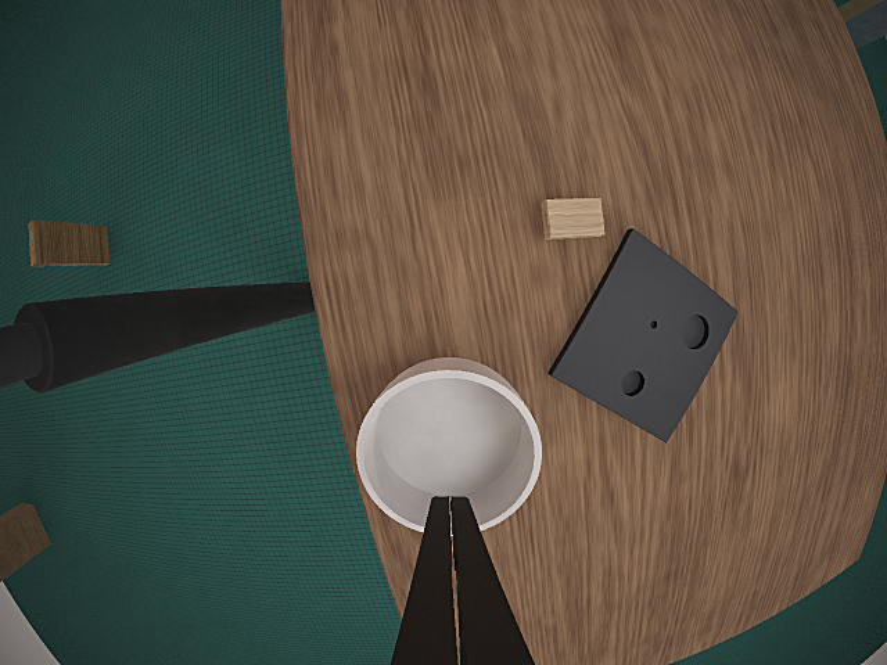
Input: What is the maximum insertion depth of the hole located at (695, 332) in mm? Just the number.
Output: 6
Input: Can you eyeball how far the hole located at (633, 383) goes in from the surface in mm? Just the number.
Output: 7
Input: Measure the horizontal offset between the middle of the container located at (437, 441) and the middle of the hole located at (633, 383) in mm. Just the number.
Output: 127
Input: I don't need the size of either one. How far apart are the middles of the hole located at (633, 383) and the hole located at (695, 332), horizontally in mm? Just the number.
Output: 59
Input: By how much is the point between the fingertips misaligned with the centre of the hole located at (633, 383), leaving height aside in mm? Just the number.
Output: 125
